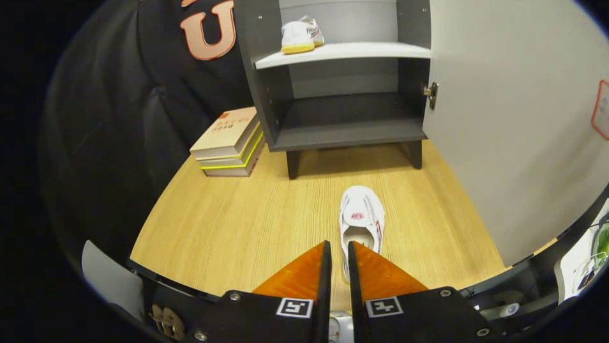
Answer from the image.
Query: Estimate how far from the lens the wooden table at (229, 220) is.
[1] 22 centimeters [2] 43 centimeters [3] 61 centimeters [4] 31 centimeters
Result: 2
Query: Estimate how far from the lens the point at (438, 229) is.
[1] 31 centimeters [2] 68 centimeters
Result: 1
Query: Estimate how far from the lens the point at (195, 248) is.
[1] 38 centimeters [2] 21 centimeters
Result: 1
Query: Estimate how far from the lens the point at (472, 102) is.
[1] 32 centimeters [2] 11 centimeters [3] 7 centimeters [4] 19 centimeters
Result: 4
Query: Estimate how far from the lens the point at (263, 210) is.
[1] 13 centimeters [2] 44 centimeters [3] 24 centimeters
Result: 2
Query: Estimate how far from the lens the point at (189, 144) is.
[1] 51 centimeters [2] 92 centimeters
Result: 2
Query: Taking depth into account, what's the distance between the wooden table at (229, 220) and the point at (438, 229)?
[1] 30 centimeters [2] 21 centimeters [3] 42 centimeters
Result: 3
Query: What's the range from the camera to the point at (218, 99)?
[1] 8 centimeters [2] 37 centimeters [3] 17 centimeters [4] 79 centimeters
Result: 4
